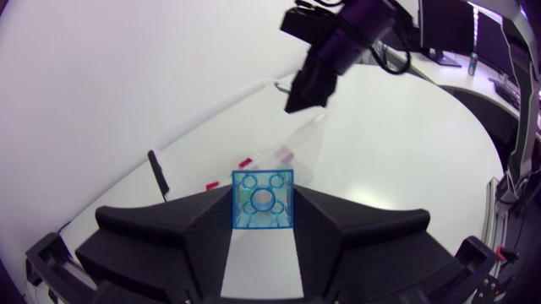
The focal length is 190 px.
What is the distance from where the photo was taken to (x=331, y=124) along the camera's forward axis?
0.516 m

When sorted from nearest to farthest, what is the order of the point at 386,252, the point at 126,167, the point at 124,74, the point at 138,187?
the point at 386,252, the point at 124,74, the point at 138,187, the point at 126,167

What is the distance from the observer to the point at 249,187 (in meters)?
0.100

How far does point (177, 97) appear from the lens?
1.804 ft

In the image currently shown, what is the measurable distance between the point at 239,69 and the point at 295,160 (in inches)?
19.15

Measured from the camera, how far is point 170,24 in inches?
16.82

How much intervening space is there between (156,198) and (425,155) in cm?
70.1

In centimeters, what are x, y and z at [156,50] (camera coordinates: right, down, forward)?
(-29.7, -24.6, 44.0)

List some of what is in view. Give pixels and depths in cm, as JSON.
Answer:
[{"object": "blue brick", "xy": [263, 200], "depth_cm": 9.9}]

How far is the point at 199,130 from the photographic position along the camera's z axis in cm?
34.9

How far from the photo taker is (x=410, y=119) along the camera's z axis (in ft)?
1.540

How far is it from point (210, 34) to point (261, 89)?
0.307 meters

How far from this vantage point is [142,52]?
41.2cm

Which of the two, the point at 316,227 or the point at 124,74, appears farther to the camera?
the point at 124,74

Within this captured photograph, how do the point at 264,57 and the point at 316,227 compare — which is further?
the point at 264,57

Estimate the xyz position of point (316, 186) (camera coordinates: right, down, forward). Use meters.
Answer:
(0.112, 0.101, 0.379)

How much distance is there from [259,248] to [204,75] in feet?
1.725

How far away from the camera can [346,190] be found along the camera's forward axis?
355mm
